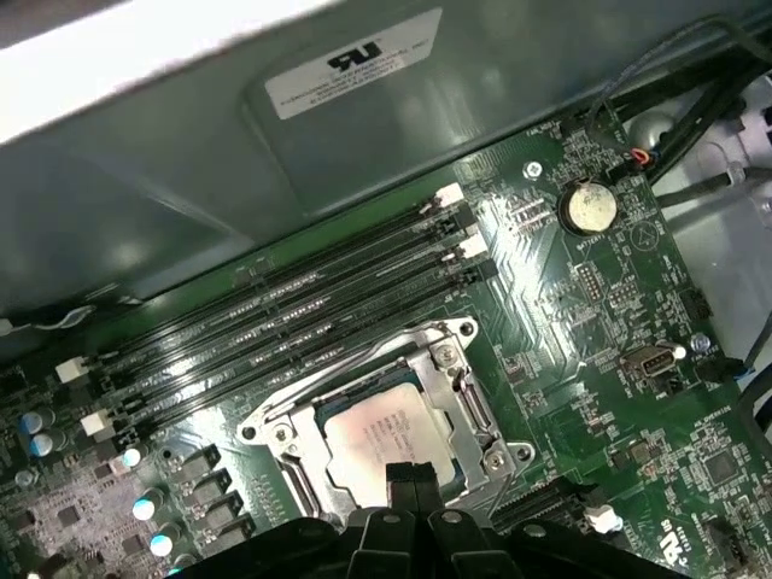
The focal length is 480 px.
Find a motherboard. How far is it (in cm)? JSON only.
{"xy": [497, 322], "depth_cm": 19.3}
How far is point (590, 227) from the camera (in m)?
0.190
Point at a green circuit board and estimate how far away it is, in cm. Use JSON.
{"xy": [572, 302], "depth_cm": 19.5}
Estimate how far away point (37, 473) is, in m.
0.179
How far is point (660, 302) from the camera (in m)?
0.198
